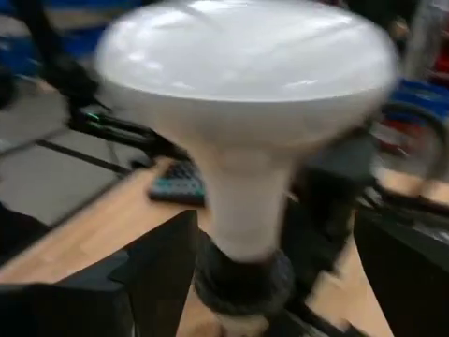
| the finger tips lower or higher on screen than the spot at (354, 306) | higher |
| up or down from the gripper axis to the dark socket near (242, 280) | down |
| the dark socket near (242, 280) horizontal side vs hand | left |
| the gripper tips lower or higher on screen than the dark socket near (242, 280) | higher |
